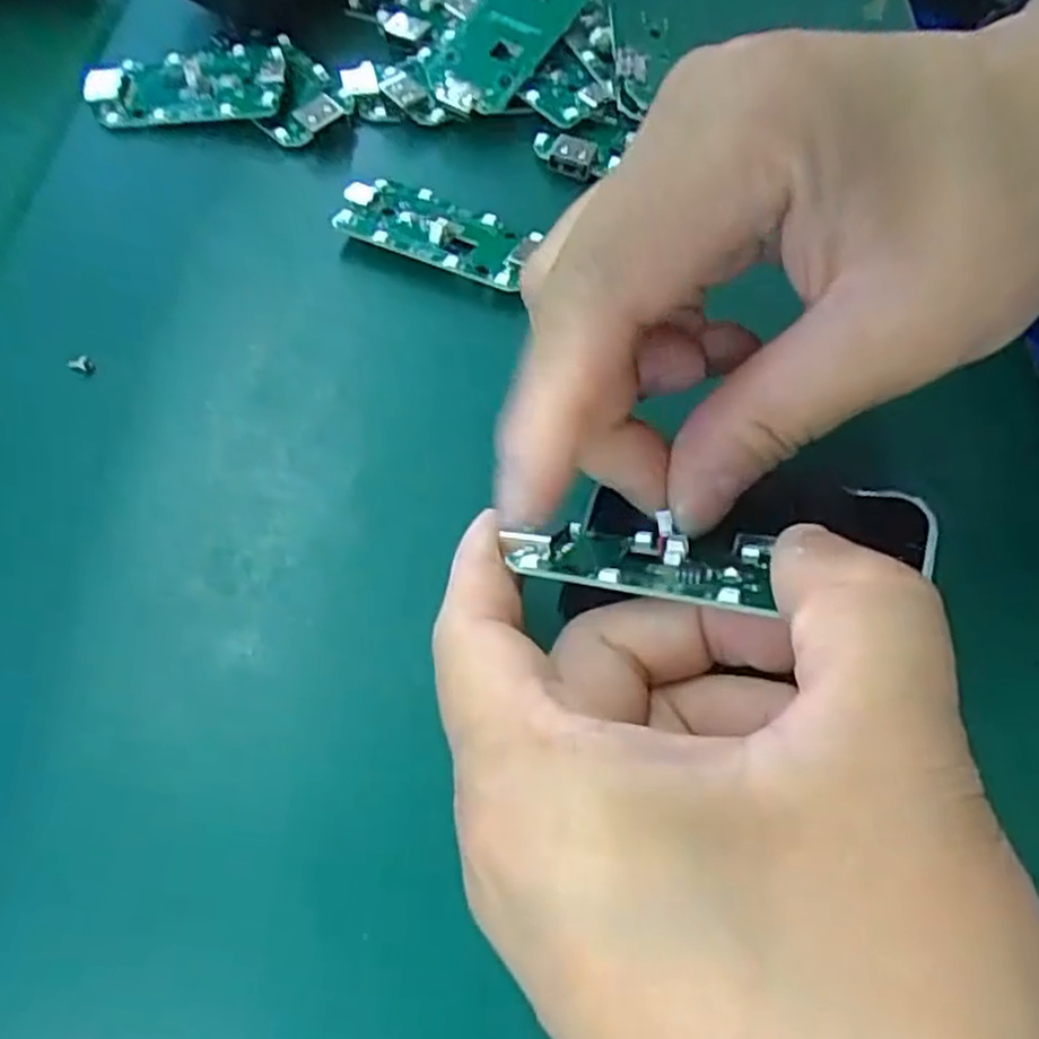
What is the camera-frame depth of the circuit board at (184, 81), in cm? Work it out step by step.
Edge pixels: (82, 93), (286, 79)
Physical size across the view ≈ 6.6 cm
Size in the image = √((286 − 82)² + (93 − 79)²) = 204 px
Focal length ≈ 820 px
Depth = focal length × physical size ÷ size in the image = 820 × 6.6 ÷ 204 = 26.5 cm
